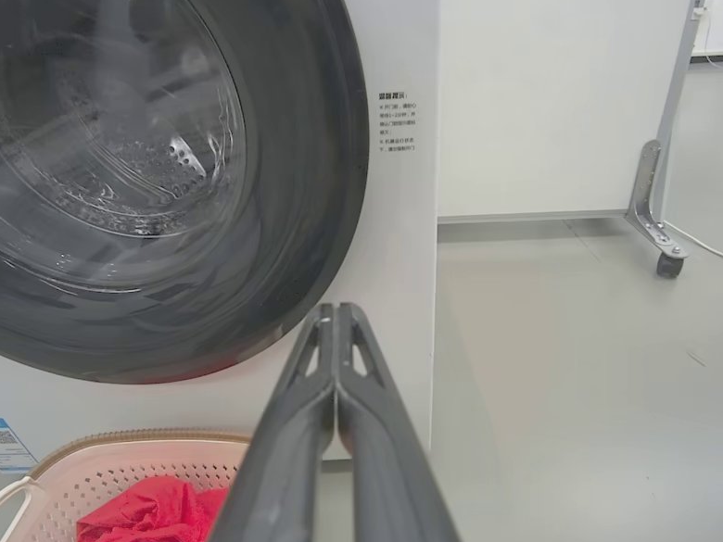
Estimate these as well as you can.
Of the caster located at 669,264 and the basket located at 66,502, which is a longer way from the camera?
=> Between the caster located at 669,264 and the basket located at 66,502, the one lying at greater depth is the caster.
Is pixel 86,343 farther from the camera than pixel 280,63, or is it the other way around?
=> Between pixel 86,343 and pixel 280,63, the greater distance from the camera belongs to pixel 86,343.
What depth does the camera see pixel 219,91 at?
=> Pixel 219,91 has a depth from the camera of 37cm.
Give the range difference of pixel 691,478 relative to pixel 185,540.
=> Relative to pixel 185,540, pixel 691,478 is further back by 14cm.
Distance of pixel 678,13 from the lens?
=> The range from the camera to pixel 678,13 is 86cm.
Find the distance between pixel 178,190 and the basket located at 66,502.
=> Pixel 178,190 and the basket located at 66,502 are 37cm apart.
